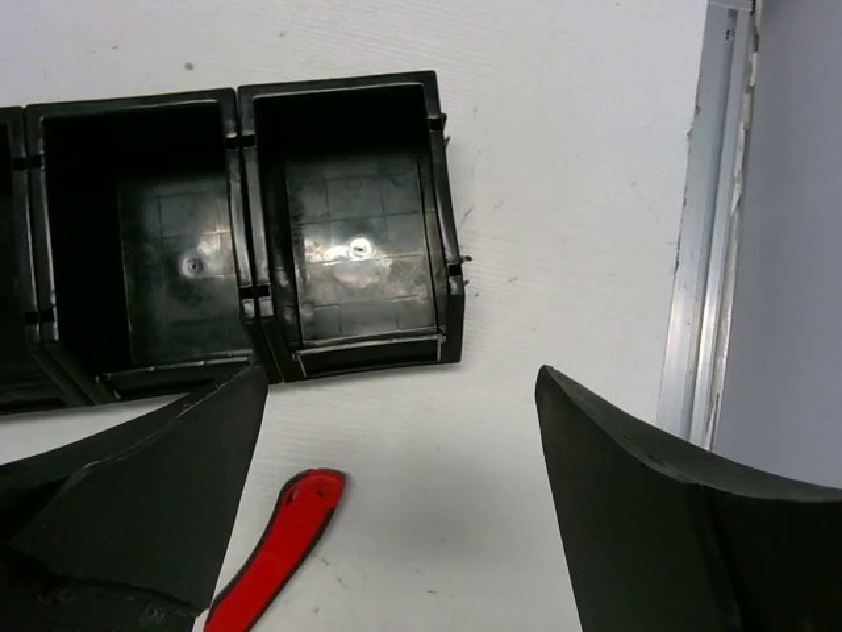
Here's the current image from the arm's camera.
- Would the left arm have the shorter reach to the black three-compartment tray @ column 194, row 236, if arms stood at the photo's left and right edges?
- yes
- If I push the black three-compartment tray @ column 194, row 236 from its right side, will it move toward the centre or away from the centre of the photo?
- away from the centre
